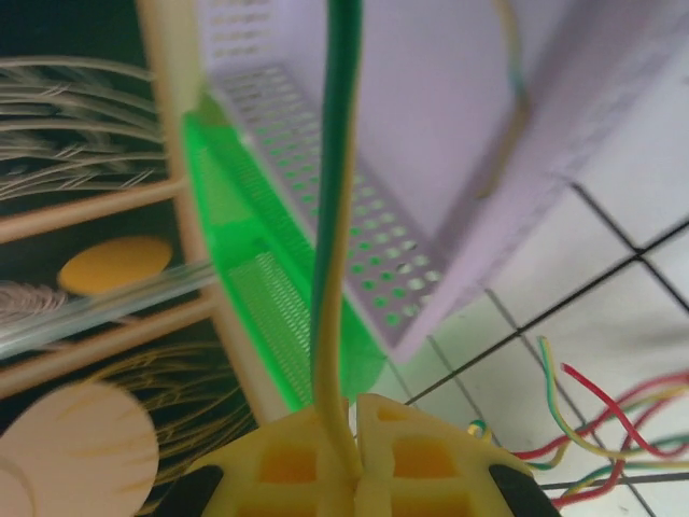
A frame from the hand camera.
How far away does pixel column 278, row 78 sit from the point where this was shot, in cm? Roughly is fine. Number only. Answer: 41
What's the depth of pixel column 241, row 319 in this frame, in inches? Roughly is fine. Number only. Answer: 23
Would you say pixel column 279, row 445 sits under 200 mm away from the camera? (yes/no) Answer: Yes.
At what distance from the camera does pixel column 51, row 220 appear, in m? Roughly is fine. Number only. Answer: 0.58
